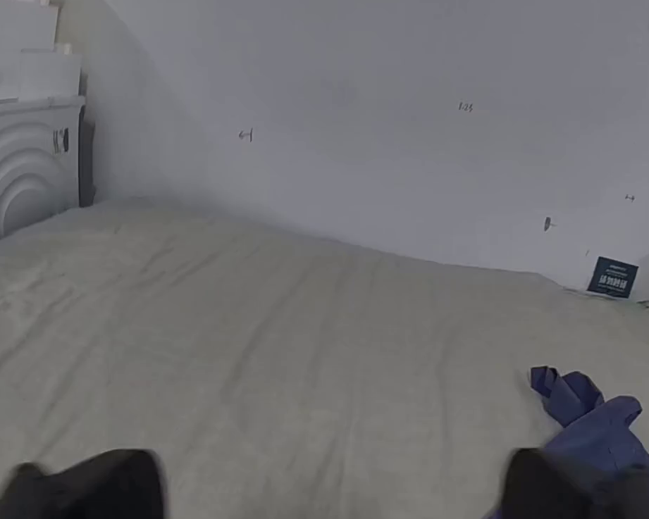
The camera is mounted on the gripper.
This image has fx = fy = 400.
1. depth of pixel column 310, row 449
Somewhere near 17.1in.
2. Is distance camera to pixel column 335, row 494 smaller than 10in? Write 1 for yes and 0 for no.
0
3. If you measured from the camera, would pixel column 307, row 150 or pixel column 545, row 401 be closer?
pixel column 545, row 401
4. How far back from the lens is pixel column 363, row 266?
Roughly 39.9in.
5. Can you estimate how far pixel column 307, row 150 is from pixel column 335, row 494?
39.4in
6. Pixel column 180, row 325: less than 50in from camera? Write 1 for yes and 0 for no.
1
